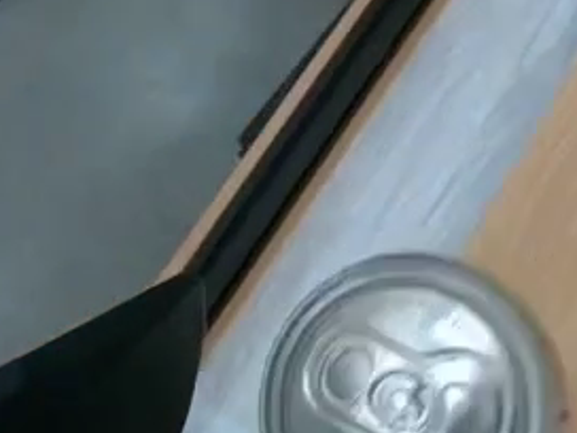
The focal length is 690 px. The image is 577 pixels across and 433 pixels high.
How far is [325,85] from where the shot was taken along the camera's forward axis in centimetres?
32.8

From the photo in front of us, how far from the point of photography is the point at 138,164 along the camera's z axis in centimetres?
132.3

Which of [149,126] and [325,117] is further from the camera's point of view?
[149,126]

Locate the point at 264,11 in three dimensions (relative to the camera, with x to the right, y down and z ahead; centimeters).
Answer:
(-4.6, -40.8, 136.2)

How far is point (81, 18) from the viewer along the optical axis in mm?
1477

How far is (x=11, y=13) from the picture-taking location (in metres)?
1.529

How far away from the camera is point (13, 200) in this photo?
1377 millimetres

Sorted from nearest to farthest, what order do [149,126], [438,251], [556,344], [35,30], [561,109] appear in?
[556,344] → [561,109] → [438,251] → [149,126] → [35,30]

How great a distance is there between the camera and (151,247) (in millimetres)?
1262

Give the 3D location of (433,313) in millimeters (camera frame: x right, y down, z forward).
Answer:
(28, 18, 129)

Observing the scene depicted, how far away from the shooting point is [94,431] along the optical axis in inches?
2.97

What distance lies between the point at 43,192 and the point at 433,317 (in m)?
1.329

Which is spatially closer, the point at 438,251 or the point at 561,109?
the point at 561,109

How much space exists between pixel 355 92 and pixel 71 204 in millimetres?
1100

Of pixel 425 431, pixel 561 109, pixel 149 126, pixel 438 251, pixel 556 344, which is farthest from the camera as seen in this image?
pixel 149 126

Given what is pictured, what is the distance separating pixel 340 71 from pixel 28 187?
1170mm

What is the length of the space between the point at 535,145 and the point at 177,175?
1.078 m

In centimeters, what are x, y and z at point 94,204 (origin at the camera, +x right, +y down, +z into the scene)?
(-35.7, -2.3, 132.2)

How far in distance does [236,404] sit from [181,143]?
3.430 feet

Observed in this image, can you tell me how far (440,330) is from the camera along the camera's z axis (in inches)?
5.05

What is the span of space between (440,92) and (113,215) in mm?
1059

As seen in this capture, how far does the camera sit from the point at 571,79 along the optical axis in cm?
26.3

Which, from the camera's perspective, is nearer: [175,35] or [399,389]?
[399,389]
